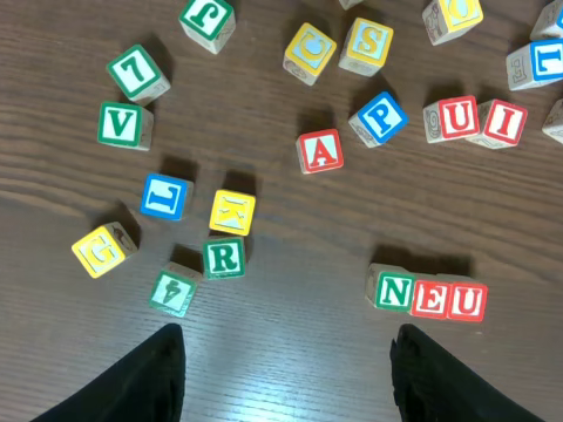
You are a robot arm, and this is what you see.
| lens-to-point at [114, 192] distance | 31.2 cm. |
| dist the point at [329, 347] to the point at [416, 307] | 8.4 cm. |
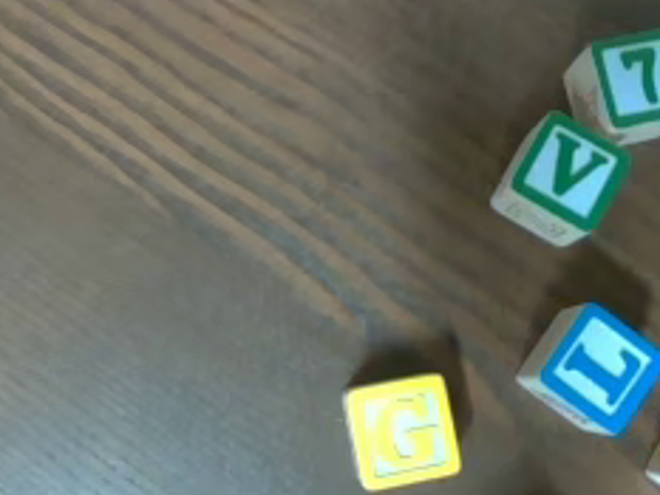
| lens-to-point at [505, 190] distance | 29.6 cm. |
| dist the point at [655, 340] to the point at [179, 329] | 16.1 cm. |
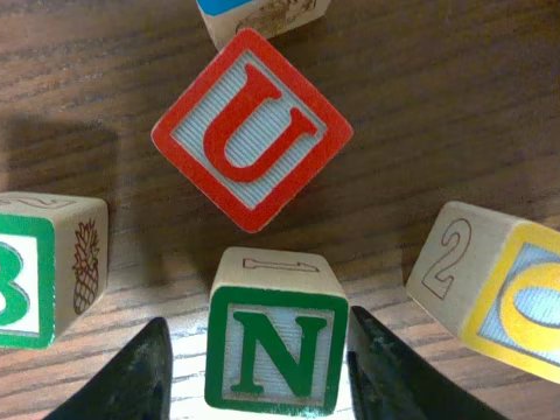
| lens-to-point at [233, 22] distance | 7.8 cm. |
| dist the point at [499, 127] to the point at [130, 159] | 10.3 cm. |
